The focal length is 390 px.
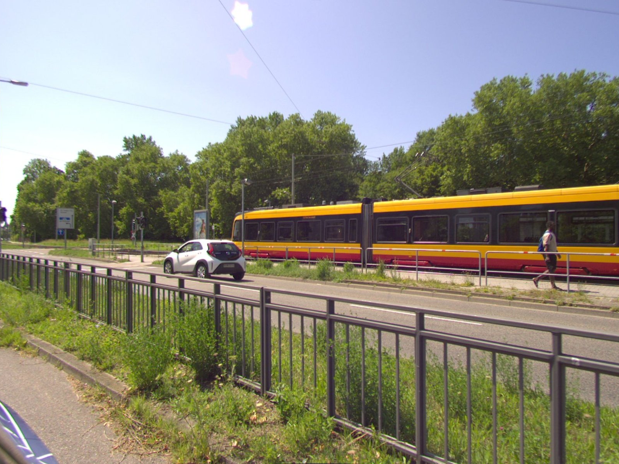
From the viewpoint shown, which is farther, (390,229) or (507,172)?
(507,172)

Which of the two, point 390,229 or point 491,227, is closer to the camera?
point 491,227

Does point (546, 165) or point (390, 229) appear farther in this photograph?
point (546, 165)

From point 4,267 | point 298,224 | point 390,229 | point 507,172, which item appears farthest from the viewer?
point 507,172

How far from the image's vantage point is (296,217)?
23886mm

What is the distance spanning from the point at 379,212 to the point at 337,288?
26.8ft

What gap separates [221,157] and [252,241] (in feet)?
157

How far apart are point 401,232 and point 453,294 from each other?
11.1 m

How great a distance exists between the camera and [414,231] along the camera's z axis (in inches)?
715

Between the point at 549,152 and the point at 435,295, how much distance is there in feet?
154

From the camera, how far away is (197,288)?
12.3 metres

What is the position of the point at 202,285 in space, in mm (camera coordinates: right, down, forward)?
(-3584, 1751, 13035)

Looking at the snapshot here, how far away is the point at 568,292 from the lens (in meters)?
9.22

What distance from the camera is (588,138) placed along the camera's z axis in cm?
5182

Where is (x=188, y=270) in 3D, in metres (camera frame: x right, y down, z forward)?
(-4.43, 1.36, 14.29)

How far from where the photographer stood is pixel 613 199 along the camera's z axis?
12933 millimetres

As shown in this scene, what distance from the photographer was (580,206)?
44.6 ft

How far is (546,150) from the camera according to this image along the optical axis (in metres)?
47.8

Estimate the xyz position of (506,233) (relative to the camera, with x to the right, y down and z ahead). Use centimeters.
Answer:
(876, 8, 1694)

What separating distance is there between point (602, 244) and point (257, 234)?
19.7m

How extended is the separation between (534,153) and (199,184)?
188 ft

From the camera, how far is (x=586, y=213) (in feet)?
50.5

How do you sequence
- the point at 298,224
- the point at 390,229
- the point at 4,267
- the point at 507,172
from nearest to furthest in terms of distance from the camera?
the point at 4,267
the point at 390,229
the point at 298,224
the point at 507,172
